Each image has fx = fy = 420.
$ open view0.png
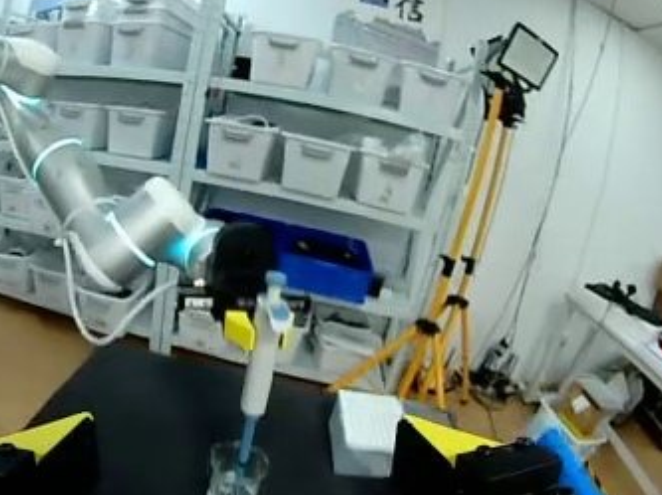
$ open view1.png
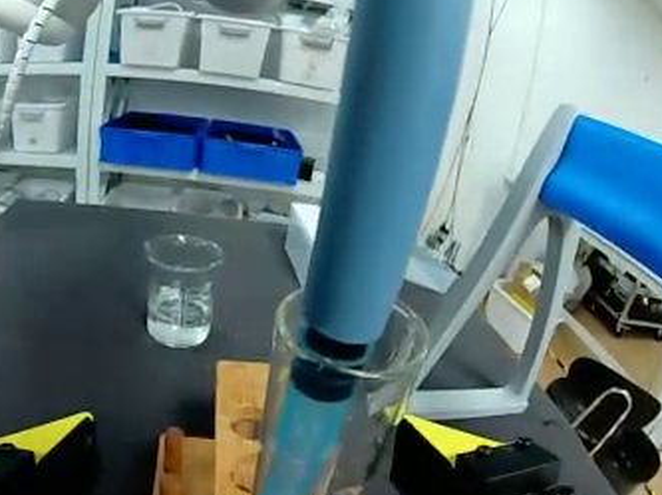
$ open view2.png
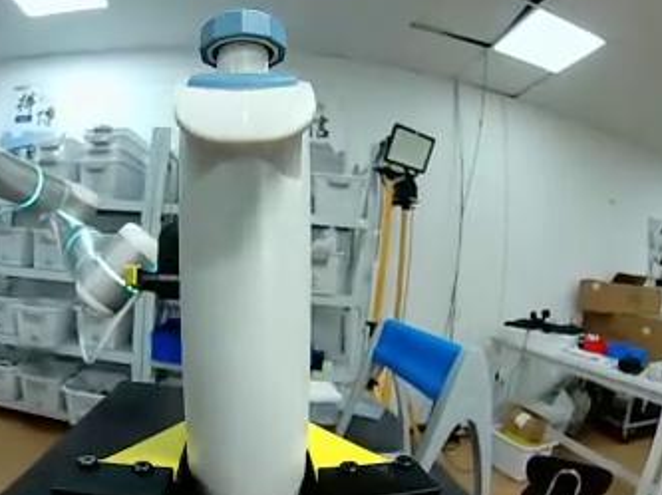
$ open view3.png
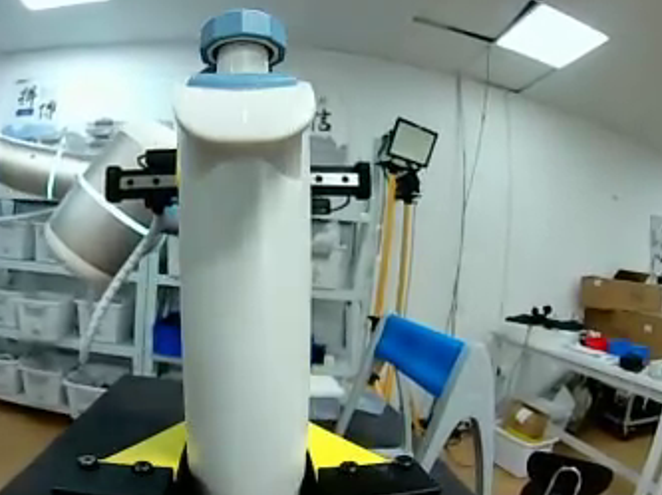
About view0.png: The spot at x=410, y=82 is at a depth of 1.68 m.
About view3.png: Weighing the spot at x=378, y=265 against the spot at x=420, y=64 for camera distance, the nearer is the spot at x=378, y=265.
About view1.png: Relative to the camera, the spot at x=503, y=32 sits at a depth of 2.25 m.
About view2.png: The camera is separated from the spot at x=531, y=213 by 3.11 m.
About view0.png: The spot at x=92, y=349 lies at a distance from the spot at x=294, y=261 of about 1.11 m.
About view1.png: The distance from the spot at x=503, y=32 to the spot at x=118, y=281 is 2.67 m.
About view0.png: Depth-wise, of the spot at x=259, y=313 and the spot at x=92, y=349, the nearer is the spot at x=259, y=313.
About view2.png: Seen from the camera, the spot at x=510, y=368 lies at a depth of 2.93 m.
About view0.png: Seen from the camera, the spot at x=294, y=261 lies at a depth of 1.78 m.
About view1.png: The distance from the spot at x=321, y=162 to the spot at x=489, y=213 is 1.24 m.
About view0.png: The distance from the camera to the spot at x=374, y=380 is 2.05 m.
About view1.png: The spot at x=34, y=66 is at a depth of 1.32 m.
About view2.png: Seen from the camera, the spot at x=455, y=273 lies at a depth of 2.93 m.
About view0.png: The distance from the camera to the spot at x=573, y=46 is 2.12 m.
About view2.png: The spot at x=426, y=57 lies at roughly 2.75 m from the camera.
